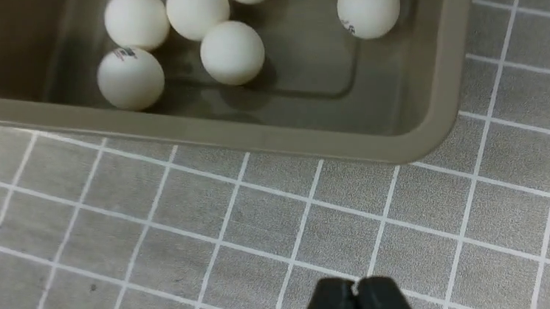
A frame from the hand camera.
Measure how far the surface at (128, 263) and the surface at (209, 287) are from each other. In m, please. Round it. Answer: distance from the surface at (128, 263) to the surface at (209, 287) is roughly 0.05 metres
Can you estimate how far the surface at (39, 285) is from the surface at (337, 220) in m? Round it. Answer: The straight-line distance between the surface at (337, 220) and the surface at (39, 285) is 0.19 metres.
How far off is the surface at (548, 130) from the surface at (252, 164) in m? Round it. Answer: In the real scene, the surface at (252, 164) and the surface at (548, 130) are separated by 0.19 metres, point to point.
depth of the surface at (39, 285)
In m, please. Round it. Answer: Seen from the camera, the surface at (39, 285) lies at a depth of 0.44 metres.
Give me the range from the camera to the surface at (128, 263). In m, please. Round it. Answer: The camera sees the surface at (128, 263) at a depth of 0.43 metres.
At what distance from the camera does the surface at (51, 257) appear in m? Round it. Answer: The z-distance from the camera to the surface at (51, 257) is 0.44 metres.
How far into the scene is the surface at (337, 220), counting from the camera in m? Round it. Answer: The surface at (337, 220) has a depth from the camera of 0.41 metres.
